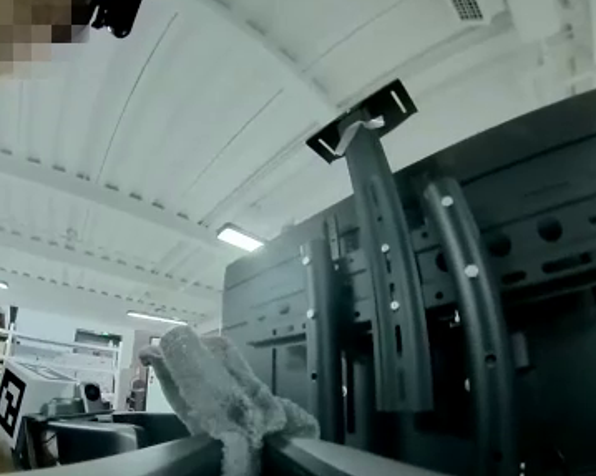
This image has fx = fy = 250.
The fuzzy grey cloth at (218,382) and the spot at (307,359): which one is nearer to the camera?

The fuzzy grey cloth at (218,382) is nearer.

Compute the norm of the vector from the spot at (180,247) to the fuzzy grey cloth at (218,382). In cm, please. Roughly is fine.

roughly 320 centimetres

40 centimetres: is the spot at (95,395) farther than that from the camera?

nope

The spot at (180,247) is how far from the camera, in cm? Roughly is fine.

Somewhere near 295 centimetres.

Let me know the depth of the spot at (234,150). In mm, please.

1934 millimetres or so.

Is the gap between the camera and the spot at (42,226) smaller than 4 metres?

yep

